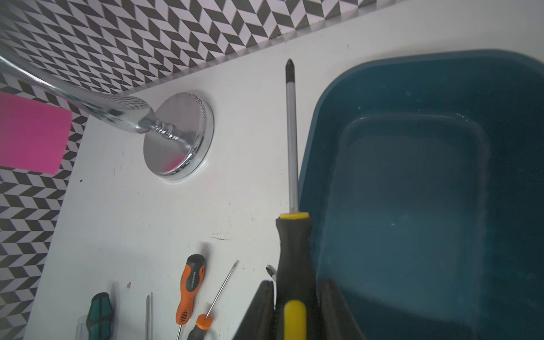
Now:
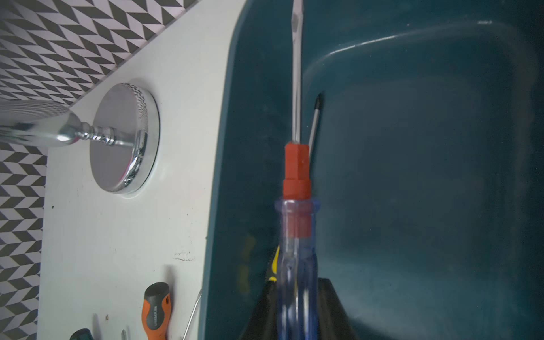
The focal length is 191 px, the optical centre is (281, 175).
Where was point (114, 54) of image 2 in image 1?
[174, 65]
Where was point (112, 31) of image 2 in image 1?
[182, 50]
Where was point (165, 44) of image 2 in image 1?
[229, 71]
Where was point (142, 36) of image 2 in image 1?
[204, 58]
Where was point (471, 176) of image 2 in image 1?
[441, 204]
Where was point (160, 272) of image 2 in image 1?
[195, 247]
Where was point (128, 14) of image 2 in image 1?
[201, 42]
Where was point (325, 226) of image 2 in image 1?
[346, 224]
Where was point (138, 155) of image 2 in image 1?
[192, 152]
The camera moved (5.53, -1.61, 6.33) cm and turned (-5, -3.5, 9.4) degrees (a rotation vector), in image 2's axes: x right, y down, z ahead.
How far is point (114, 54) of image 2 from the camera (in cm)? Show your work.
Match in image 1: (174, 65)
Lens distortion: small, but non-square pixels can throw off triangulation
Depth ~ 32.3 cm
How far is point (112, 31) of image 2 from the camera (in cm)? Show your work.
Match in image 1: (182, 50)
Lens distortion: small, but non-square pixels can throw off triangulation
Depth ~ 28.7 cm
